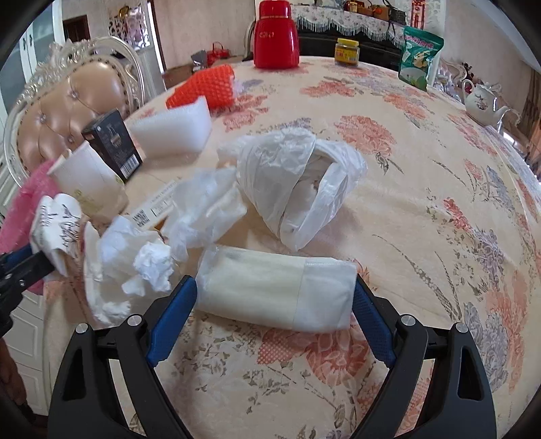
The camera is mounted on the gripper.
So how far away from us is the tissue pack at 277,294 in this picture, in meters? approximately 0.106 meters
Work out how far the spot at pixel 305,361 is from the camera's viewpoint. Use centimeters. approximately 10.1 centimeters
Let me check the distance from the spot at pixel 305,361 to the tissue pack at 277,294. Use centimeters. approximately 4.6 centimeters
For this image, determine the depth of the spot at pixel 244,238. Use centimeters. approximately 15.3 centimeters
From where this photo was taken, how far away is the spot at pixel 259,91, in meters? approximately 0.349 meters
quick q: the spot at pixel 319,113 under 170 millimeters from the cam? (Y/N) N
